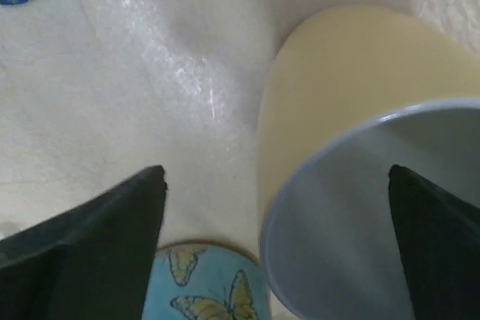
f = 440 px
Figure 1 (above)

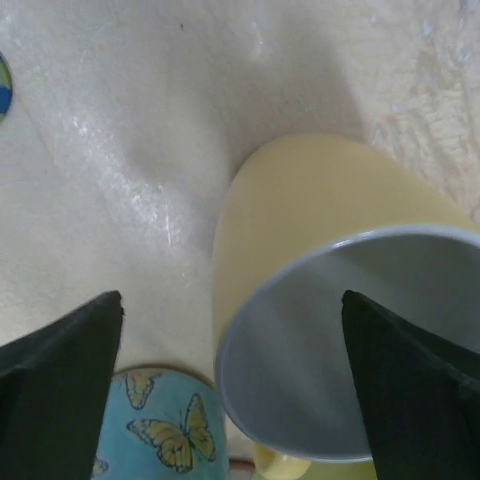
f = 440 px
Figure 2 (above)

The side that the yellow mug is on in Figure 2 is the right.
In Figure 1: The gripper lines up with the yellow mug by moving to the right.
